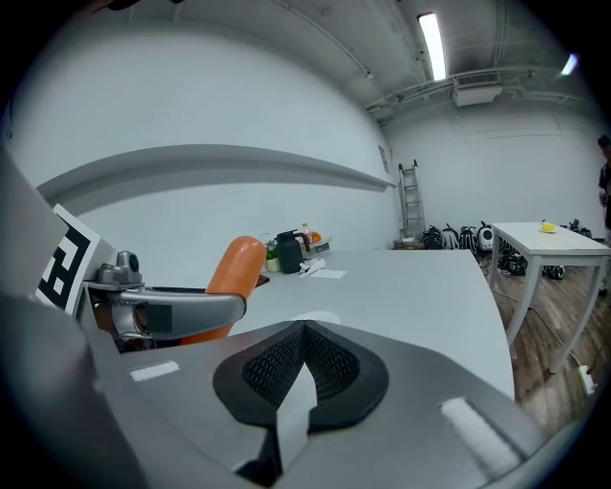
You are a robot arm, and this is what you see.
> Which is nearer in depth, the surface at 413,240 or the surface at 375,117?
the surface at 413,240
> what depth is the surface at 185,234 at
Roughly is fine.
591 mm
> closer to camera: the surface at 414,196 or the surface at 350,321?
the surface at 350,321
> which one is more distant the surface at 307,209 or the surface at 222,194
the surface at 307,209
